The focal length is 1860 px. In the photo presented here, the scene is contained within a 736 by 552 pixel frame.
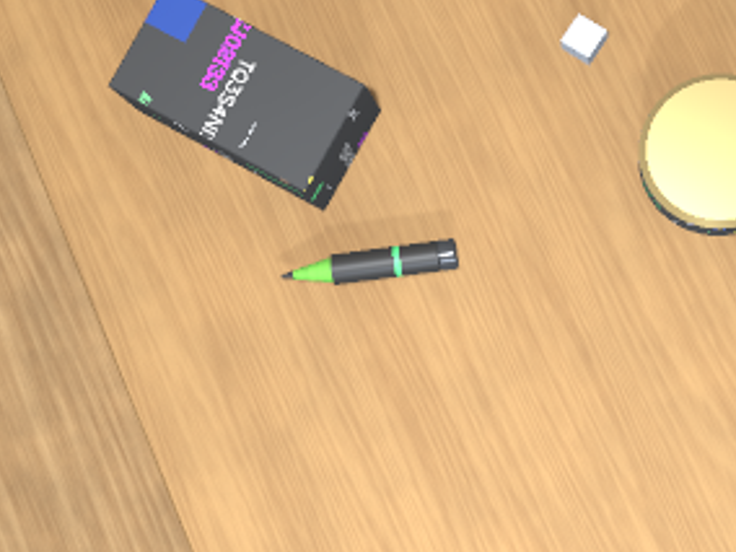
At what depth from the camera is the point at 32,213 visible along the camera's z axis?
173.9cm

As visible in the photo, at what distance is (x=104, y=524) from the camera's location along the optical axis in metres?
1.693

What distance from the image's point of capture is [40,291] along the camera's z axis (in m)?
1.728

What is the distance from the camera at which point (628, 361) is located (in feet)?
3.425

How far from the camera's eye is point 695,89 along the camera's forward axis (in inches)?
40.24

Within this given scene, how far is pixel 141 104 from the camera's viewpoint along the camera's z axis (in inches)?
40.85

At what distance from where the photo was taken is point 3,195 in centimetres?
174.5

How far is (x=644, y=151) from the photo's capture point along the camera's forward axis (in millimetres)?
1023

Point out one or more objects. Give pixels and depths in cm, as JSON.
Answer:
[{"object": "marker", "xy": [382, 263], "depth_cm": 105.2}, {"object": "can", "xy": [719, 154], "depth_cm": 101.6}]
